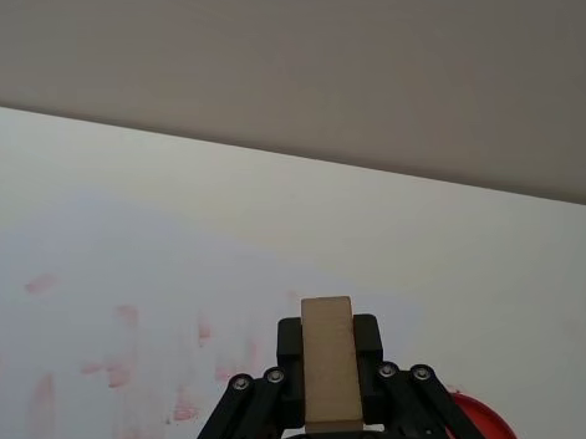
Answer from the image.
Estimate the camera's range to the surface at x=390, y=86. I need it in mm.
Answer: 381 mm from the camera.
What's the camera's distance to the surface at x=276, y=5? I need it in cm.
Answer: Its depth is about 37.5 cm.
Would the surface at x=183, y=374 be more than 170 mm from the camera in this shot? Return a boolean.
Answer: true
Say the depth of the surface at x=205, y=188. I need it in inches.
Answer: About 15.9 in.
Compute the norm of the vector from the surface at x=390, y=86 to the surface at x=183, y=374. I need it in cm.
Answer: approx 25.7 cm
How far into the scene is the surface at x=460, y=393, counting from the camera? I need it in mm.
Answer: Estimated at 246 mm.
